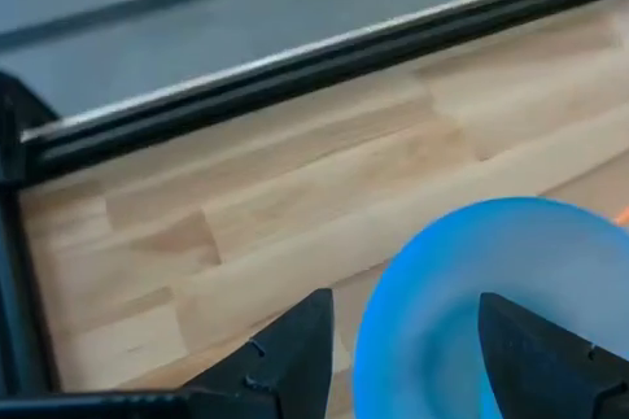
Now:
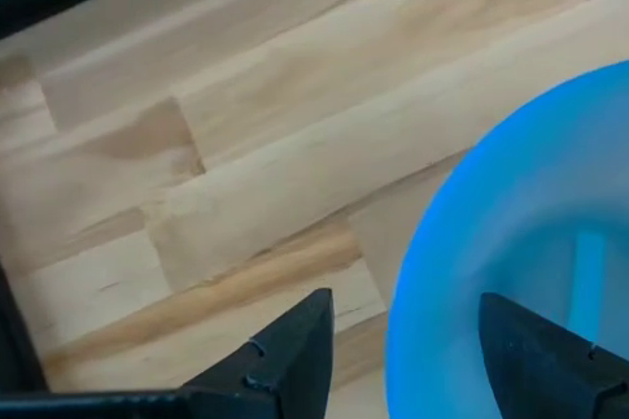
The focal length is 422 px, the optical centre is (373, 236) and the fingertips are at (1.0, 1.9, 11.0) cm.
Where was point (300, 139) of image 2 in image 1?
[291, 243]
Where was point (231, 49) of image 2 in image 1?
[247, 182]
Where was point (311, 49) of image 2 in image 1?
[303, 184]
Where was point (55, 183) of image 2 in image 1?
[104, 269]
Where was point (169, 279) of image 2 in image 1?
[186, 343]
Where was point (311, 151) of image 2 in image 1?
[299, 251]
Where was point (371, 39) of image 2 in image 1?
[343, 180]
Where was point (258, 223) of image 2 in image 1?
[257, 301]
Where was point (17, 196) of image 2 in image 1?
[72, 278]
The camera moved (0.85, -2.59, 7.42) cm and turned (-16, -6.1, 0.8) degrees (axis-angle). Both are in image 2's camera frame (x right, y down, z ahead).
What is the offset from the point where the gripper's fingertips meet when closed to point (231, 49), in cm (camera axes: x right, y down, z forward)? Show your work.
Same point in image 1: (247, 182)
Lens distortion: small
Without the rotation = (247, 182) rotated by (16, 6.1, -0.8) degrees = (285, 59)
Shift in x = 285 - 231 = 54 px
Pixels from centre = 285 - 373 = -88 px
Depth = (focal length * move right - pixels from centre * move ahead) / shift = (422 * 0.85 - (-88) * 7.42) / 54 = (358.7 - (-652.96)) / 54 = 1011.66 / 54 = 18.7 cm
Right of the camera = (x - centre x) * depth / focal length = (231 - 373) * 18.7 / 422 = -6.3 cm
Down from the camera = (y - centre y) * depth / focal length = (49 - 236) * 18.7 / 422 = -8.3 cm
From the fingertips = (right, down, depth) - fingertips = (-6.3, -8.3, 18.7) - (1.0, 1.9, 11.0) = (-7.3, -10.2, 7.7) cm
Between the fingers? no
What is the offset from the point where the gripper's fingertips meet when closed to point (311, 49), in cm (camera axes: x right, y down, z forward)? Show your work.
Same point in image 1: (303, 184)
Lens distortion: small
Without the rotation = (303, 184) rotated by (16, 6.1, -0.8) degrees = (344, 59)
Shift in x = 344 - 311 = 33 px
Pixels from centre = 344 - 373 = -29 px
Depth = (focal length * move right - pixels from centre * move ahead) / shift = (422 * 0.85 - (-29) * 7.42) / 33 = (358.7 - (-215.18)) / 33 = 573.88 / 33 = 17.4 cm
Right of the camera = (x - centre x) * depth / focal length = (311 - 373) * 17.4 / 422 = -2.6 cm
Down from the camera = (y - centre y) * depth / focal length = (49 - 236) * 17.4 / 422 = -7.7 cm
From the fingertips = (right, down, depth) - fingertips = (-2.6, -7.7, 17.4) - (1.0, 1.9, 11.0) = (-3.6, -9.6, 6.4) cm
Between the fingers? no
